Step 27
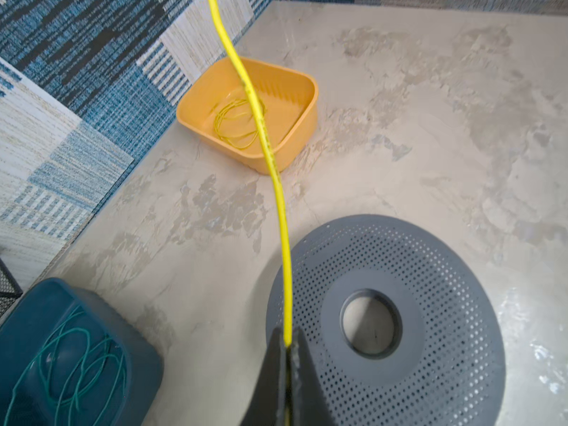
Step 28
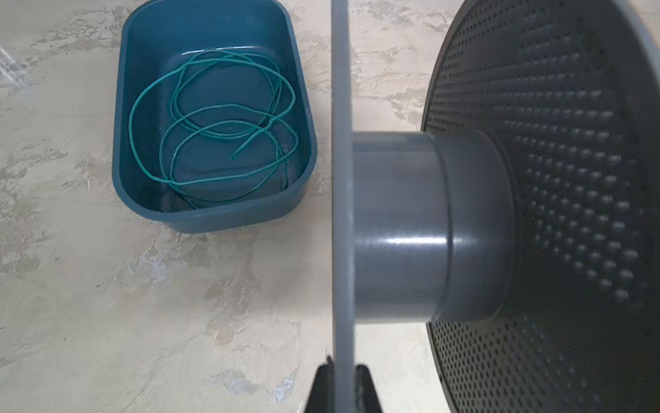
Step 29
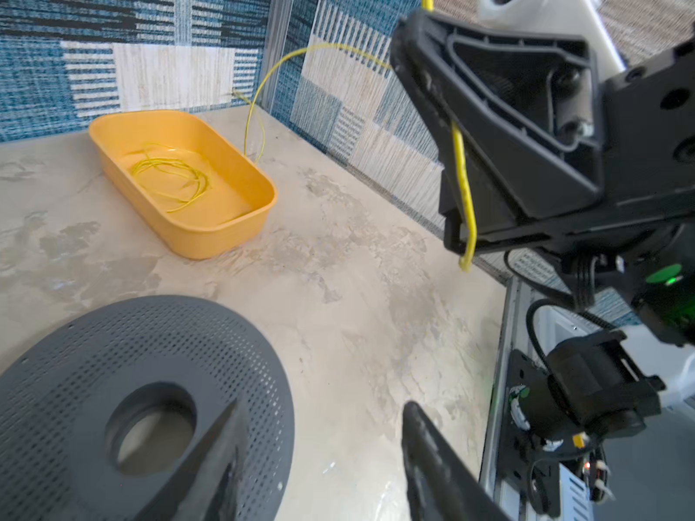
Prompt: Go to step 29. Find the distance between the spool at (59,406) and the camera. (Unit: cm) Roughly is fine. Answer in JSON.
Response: {"value_cm": 18}

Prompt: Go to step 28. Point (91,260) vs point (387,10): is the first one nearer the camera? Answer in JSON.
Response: {"value": true}

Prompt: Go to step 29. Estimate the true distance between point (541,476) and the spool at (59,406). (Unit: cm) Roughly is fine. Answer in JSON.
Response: {"value_cm": 47}

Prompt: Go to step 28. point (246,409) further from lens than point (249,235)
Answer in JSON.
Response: {"value": false}

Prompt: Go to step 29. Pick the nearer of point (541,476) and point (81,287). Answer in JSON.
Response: {"value": "point (81,287)"}

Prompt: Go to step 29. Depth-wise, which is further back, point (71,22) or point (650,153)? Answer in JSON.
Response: {"value": "point (71,22)"}

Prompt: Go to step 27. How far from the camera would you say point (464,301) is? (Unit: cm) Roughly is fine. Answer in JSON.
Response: {"value_cm": 20}

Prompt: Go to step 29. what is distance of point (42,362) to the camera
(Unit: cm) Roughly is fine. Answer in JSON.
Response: {"value_cm": 19}

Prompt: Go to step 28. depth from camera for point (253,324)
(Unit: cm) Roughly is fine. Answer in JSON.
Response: {"value_cm": 30}

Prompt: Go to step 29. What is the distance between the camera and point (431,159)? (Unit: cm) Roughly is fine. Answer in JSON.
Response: {"value_cm": 64}

